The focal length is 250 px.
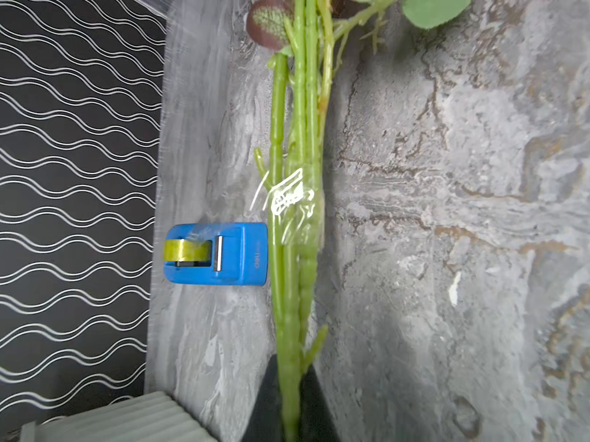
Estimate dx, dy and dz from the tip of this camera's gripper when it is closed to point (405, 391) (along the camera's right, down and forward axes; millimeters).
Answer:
(57, 36, 34)

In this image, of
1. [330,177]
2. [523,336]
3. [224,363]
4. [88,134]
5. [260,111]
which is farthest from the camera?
[88,134]

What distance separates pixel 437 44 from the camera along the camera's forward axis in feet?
0.406

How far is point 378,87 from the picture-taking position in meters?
0.146

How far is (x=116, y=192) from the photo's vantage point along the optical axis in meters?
0.429

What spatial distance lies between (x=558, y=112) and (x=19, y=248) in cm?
55.9

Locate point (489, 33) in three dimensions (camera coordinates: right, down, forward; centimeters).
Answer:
(8.9, -8.0, 10.9)

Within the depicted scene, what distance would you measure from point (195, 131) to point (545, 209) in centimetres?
34.7

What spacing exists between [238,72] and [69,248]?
36.8 cm

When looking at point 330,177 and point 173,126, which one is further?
point 173,126

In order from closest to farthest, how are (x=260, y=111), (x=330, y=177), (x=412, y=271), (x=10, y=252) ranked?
(x=412, y=271) → (x=330, y=177) → (x=260, y=111) → (x=10, y=252)

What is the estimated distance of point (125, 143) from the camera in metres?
0.443

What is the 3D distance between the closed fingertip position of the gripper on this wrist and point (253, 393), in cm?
15.5

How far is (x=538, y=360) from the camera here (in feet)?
0.320

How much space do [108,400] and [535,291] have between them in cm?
55.4

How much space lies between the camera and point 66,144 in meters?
0.389

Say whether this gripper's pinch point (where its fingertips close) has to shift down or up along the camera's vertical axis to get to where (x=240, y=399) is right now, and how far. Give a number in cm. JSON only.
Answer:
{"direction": "down", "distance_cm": 10.3}

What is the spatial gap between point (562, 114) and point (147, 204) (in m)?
0.525

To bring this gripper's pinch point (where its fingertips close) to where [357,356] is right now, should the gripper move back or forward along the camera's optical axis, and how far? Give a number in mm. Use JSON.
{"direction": "forward", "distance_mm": 53}

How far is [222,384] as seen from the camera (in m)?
0.251

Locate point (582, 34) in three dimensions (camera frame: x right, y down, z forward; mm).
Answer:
(108, -66, 90)

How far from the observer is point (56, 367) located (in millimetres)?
373

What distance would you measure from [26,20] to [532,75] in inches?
24.76

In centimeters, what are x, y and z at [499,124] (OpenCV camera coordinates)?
(8.9, -4.0, 10.7)

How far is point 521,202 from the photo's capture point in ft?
0.332

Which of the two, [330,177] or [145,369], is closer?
[330,177]

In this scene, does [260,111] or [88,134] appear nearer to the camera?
[260,111]
